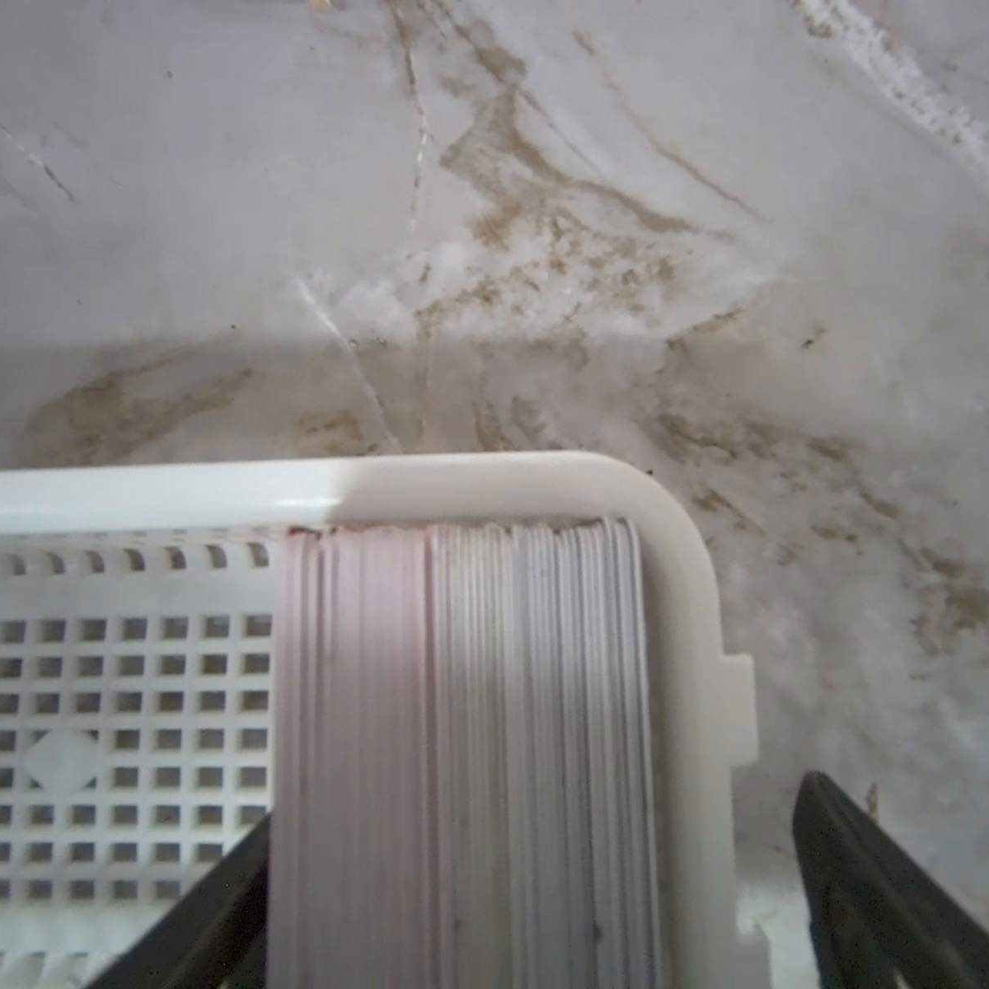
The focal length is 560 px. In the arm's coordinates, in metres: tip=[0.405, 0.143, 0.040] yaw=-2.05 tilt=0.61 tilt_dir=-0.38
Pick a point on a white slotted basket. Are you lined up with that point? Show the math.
White slotted basket: at (30, 657)
Where the gripper would land if lowered straight down: (569, 808)
Offset right in the image ≈ -0.122 m
Offset up in the image ≈ 0.020 m
Image right, in the arm's axes = (cos(yaw), sin(yaw)) = (cos(-2.05), sin(-2.05)) = (-0.461, -0.887)
Image up, in the arm's axes = (-sin(yaw), cos(yaw)) = (0.887, -0.461)
Move = offset right × image right + offset up × image up = -0.122 × (-0.461, -0.887) + 0.020 × (0.887, -0.461) = (0.074, 0.099) m
Target = tip + move = (0.405, 0.143) + (0.074, 0.099) = (0.479, 0.242) m
Length of the move = √(0.074² + 0.099²) = 0.124 m
Lined up (within 0.02 m)? 0.124 ≥ 0.02, so no
